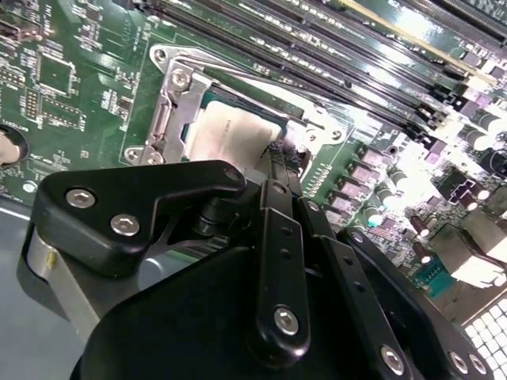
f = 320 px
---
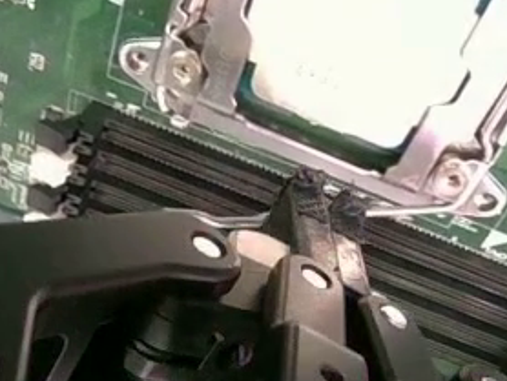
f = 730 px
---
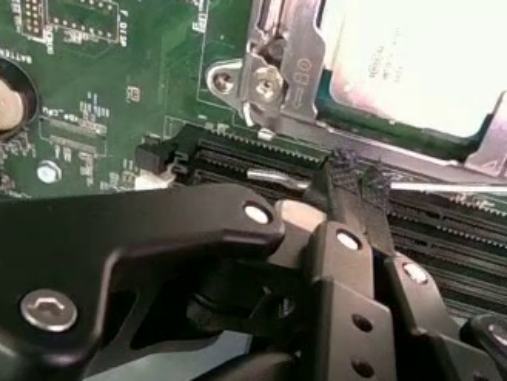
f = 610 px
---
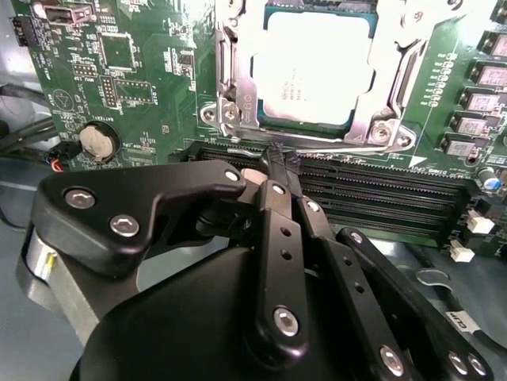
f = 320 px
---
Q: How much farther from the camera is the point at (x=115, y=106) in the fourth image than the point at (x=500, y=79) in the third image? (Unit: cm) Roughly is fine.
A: 3 centimeters
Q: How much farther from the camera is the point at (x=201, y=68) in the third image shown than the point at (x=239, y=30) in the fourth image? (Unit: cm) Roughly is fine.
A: 4 centimeters
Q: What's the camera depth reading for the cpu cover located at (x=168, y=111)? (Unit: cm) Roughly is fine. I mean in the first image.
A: 15 centimeters
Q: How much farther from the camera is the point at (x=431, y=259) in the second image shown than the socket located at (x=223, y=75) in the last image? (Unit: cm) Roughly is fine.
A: 6 centimeters
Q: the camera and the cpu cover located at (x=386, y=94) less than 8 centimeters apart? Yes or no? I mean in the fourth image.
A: No
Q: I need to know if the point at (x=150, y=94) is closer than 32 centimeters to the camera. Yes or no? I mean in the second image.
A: Yes
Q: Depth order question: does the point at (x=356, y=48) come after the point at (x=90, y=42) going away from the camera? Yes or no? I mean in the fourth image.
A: No
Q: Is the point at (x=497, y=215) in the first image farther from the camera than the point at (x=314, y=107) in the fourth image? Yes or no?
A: Yes
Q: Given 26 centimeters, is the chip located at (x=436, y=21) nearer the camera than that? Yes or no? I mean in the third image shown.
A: Yes
